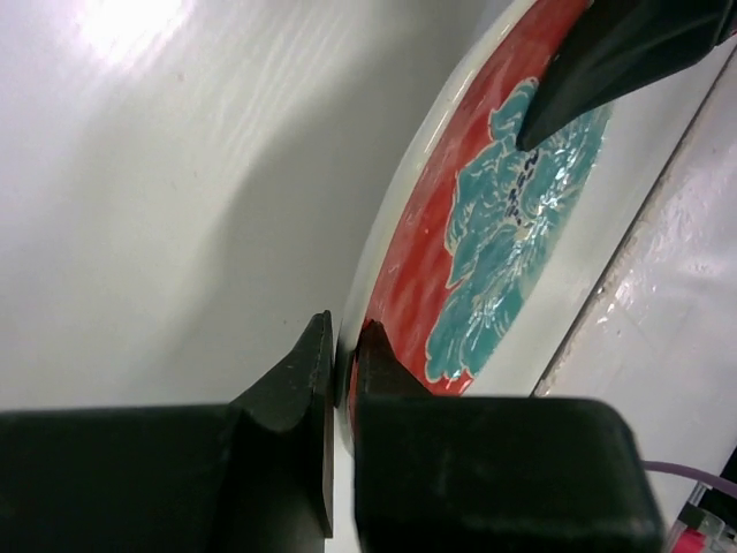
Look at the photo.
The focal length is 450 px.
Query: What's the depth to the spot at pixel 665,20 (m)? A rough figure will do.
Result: 0.16m
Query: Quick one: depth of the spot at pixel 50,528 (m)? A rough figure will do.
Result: 0.03m
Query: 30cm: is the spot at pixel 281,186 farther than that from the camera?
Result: no
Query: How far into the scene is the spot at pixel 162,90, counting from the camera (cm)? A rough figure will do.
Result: 16cm
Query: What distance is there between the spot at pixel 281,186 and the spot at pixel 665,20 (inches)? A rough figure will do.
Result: 6in
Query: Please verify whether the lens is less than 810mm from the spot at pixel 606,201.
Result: yes
